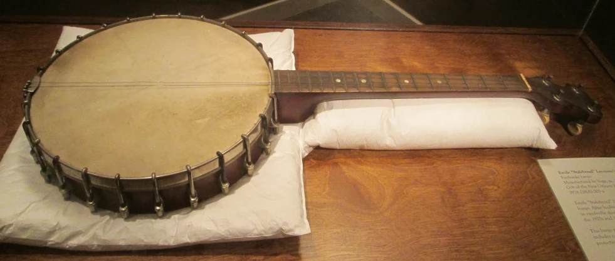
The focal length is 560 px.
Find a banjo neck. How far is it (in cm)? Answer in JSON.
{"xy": [426, 85], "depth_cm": 73.9}
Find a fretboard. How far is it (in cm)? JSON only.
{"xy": [392, 81], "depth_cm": 73.7}
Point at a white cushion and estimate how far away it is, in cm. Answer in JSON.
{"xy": [427, 124], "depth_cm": 74.7}
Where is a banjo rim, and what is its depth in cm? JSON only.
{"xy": [161, 178], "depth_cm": 59.1}
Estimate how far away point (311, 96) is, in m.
0.72
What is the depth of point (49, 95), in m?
0.65
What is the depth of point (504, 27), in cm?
97.0
